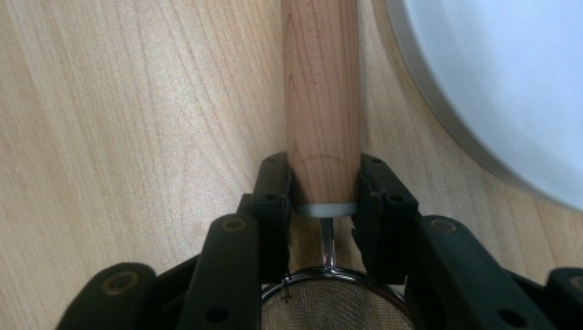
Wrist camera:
Q: How much greater is the camera distance to the surface at 37,41 than to the surface at 311,212?
A: Around 0.021 m, I think.
Q: How much greater is the camera distance to the surface at 373,26 than to the surface at 292,139?
A: Around 0.023 m, I think.
Q: Give an estimate of the distance between the surface at 311,212 and the surface at 239,165.
A: My estimate is 0.039 m.
Q: What is the distance between the camera and the surface at 461,37?
A: 0.099 m, roughly.
Q: Quick sanity check: the surface at 239,165 more than 0.05 m out from the camera?
A: Yes
Q: Less than 0.2 m from the camera: is that where the surface at 272,80 is?
A: Yes
Q: need distance the surface at 272,80 to the surface at 292,139
A: Just about 0.034 m.
Q: How far off is the surface at 373,26 from the surface at 37,41?
A: approx 0.120 m
